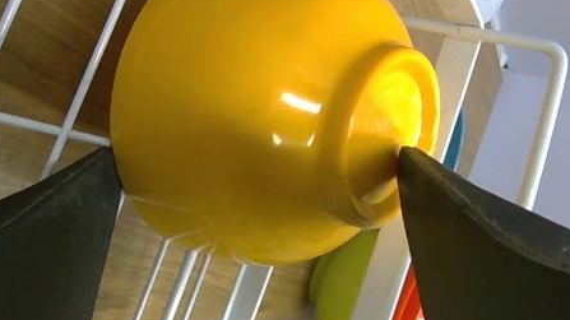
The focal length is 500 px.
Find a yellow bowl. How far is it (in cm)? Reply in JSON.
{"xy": [272, 89], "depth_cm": 12.3}
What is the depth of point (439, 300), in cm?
11.2
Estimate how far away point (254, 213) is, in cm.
13.0
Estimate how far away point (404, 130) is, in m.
0.145
